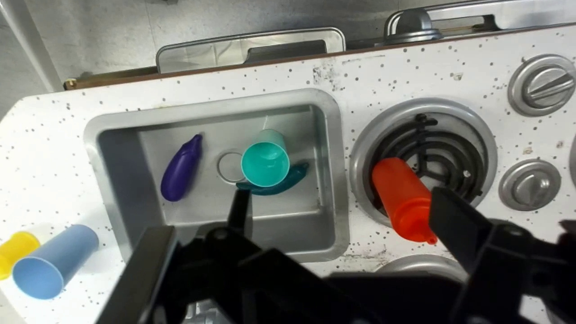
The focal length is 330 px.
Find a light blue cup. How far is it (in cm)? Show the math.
Position in the image: (42, 271)
Edges: (45, 243), (69, 279)
Span in the image = √((69 - 45)² + (279 - 243)²) = 43 px
Physical span ≈ 4.5 cm
Distance from the camera = focal length · physical span / span in the image = 330 · 4.5 / 43 = 34.5 cm
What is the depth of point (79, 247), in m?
0.344
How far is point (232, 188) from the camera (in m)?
0.418
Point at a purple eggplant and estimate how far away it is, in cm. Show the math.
Position in the image: (178, 173)
Edges: (167, 200), (200, 134)
Span in the image = √((200 - 167)² + (200 - 134)²) = 74 px
Physical span ≈ 8.8 cm
Distance from the camera = focal length · physical span / span in the image = 330 · 8.8 / 74 = 39.2 cm
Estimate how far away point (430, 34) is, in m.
0.303
